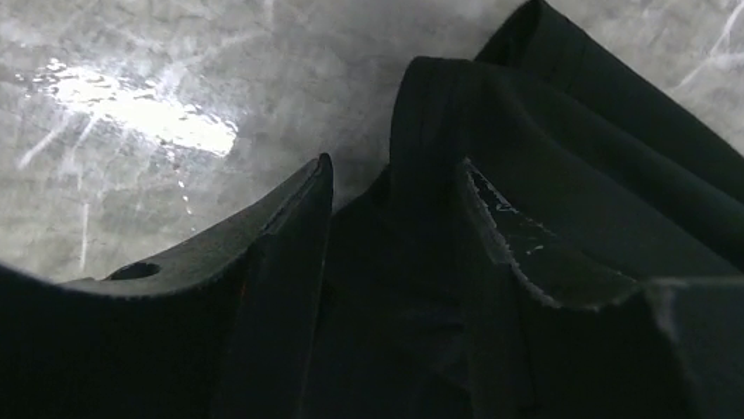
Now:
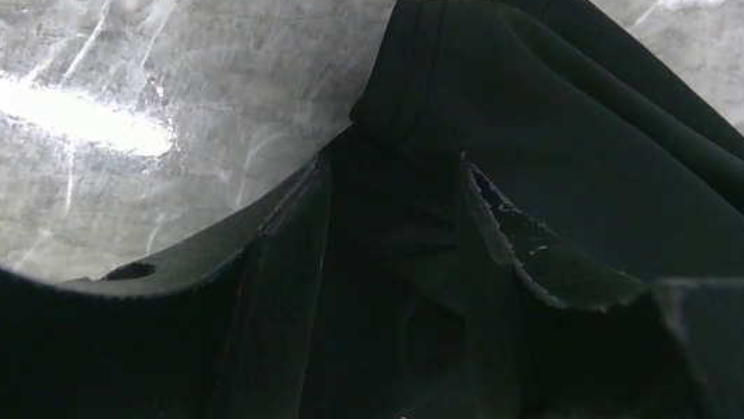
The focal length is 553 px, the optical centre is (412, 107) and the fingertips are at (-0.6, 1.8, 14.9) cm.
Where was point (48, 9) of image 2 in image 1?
[63, 75]
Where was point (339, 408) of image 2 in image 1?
out of view
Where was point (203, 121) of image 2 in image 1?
[214, 185]
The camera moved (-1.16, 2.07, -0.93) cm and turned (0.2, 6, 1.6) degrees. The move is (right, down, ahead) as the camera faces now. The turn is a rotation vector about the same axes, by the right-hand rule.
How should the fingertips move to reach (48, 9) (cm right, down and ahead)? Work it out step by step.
In image 1: (63, 75)
Lens distortion: small
Corrected for the turn = (63, 75) rotated by (-0.2, -6, -1.6) degrees = (-25, 86)
Disparity in y = 86 - 9 = 77 px
Pixels from centre = 86 - 107 = -21 px
Depth = (focal length × move down - pixels from centre × move ahead) / disparity = (553 × 2.07 - (-21) × (-0.93)) / 77 = (1144.71 - 19.53) / 77 = 1125.18 / 77 = 14.6 cm
Right of the camera ≈ -9.8 cm
Down from the camera ≈ -2.6 cm
From the fingertips = (right, down, depth) - fingertips = (-9.8, -2.6, 14.6) - (-0.6, 1.8, 14.9) = (-9.2, -4.4, -0.3) cm
If I closed now, would that point be between the fingertips? no
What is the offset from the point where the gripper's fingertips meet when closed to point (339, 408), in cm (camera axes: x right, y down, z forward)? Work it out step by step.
In image 1: out of view, so can't triangulate
Depth ≈ 18.8 cm
Right of the camera ≈ -2.5 cm
Down from the camera ≈ 10.4 cm
From the fingertips = (right, down, depth) - fingertips = (-2.5, 10.4, 18.8) - (-0.6, 1.8, 14.9) = (-1.9, 8.6, 3.9) cm
If I closed now, would that point be between the fingertips? no
